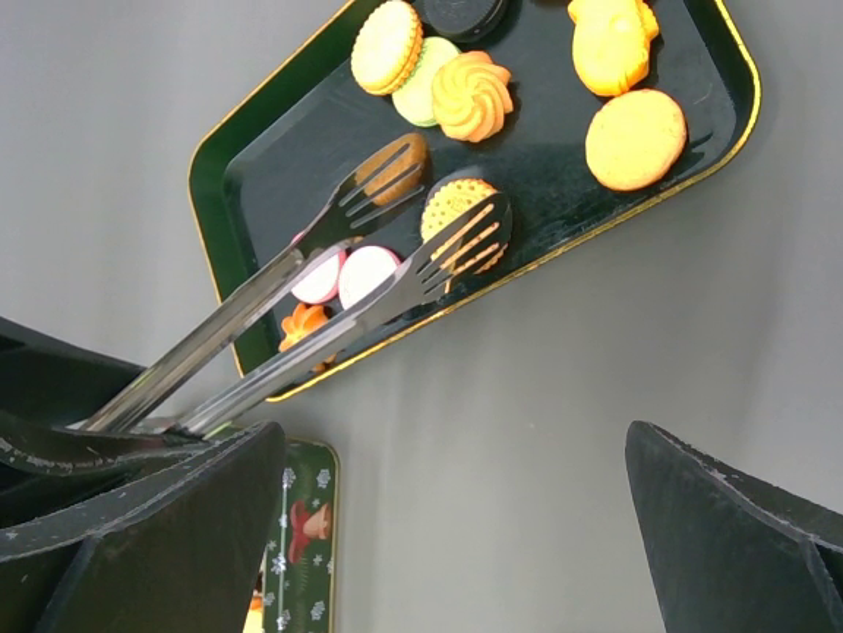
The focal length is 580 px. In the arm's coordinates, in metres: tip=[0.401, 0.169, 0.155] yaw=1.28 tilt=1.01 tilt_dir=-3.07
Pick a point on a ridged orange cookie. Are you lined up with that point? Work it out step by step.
Ridged orange cookie: pixel (385, 54)
Where the gripper would land, going straight down: (601, 410)
Gap right in the picture ≈ -0.107 m
Gap up in the picture ≈ 0.186 m
Picture right, in the arm's axes = (cos(yaw), sin(yaw)) = (cos(1.28), sin(1.28)) = (0.287, 0.958)
Picture up, in the arm's axes = (-sin(yaw), cos(yaw)) = (-0.958, 0.287)
Move = gap right × picture right + gap up × picture up = -0.107 × (0.287, 0.958) + 0.186 × (-0.958, 0.287) = (-0.209, -0.049) m
New position = tip + move = (0.401, 0.169) + (-0.209, -0.049) = (0.192, 0.120) m
Length of the move = √((-0.209)² + (-0.049)²) = 0.215 m
Lined up (within 0.02 m)? 0.215 ≥ 0.02, so no
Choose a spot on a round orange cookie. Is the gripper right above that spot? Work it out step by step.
Round orange cookie: pixel (635, 138)
Where the gripper would land, going straight down: (601, 410)
Gap right in the picture ≈ 0.021 m
Gap up in the picture ≈ 0.119 m
Picture right, in the arm's axes = (cos(yaw), sin(yaw)) = (cos(1.28), sin(1.28)) = (0.287, 0.958)
Picture up, in the arm's axes = (-sin(yaw), cos(yaw)) = (-0.958, 0.287)
Move = gap right × picture right + gap up × picture up = 0.021 × (0.287, 0.958) + 0.119 × (-0.958, 0.287) = (-0.108, 0.054) m
New position = tip + move = (0.401, 0.169) + (-0.108, 0.054) = (0.293, 0.223) m
Length of the move = √((-0.108)² + 0.054²) = 0.121 m
Lined up (within 0.02 m)? 0.121 ≥ 0.02, so no
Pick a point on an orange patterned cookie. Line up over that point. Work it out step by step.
Orange patterned cookie: pixel (473, 101)
Where the gripper would land, going straight down: (601, 410)
Gap right in the picture ≈ -0.054 m
Gap up in the picture ≈ 0.149 m
Picture right, in the arm's axes = (cos(yaw), sin(yaw)) = (cos(1.28), sin(1.28)) = (0.287, 0.958)
Picture up, in the arm's axes = (-sin(yaw), cos(yaw)) = (-0.958, 0.287)
Move = gap right × picture right + gap up × picture up = -0.054 × (0.287, 0.958) + 0.149 × (-0.958, 0.287) = (-0.158, -0.009) m
New position = tip + move = (0.401, 0.169) + (-0.158, -0.009) = (0.243, 0.160) m
Length of the move = √((-0.158)² + (-0.009)²) = 0.158 m
Lined up before the move (within 0.02 m)? 0.158 ≥ 0.02, so no
